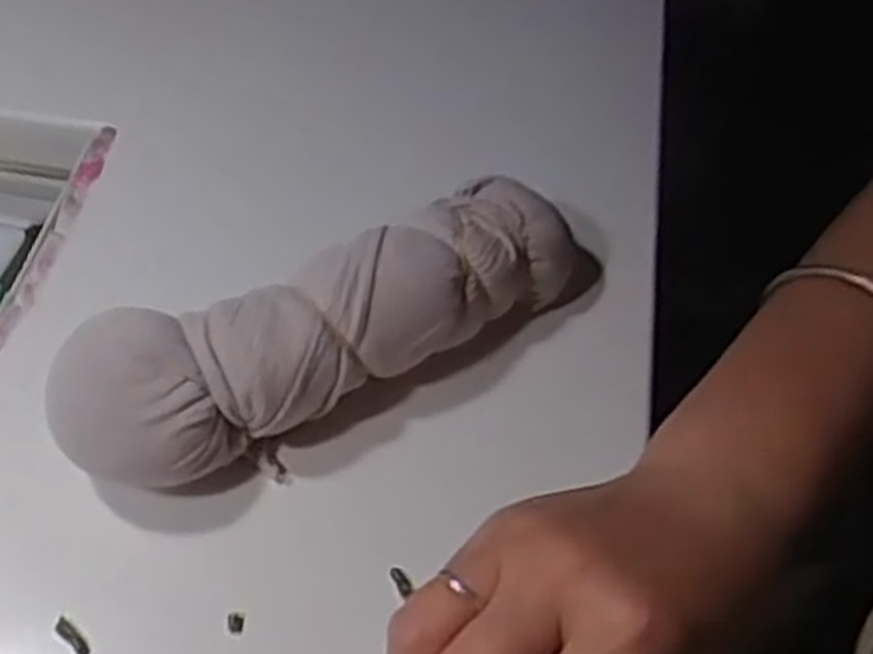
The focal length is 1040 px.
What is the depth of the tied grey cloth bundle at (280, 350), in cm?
37.9
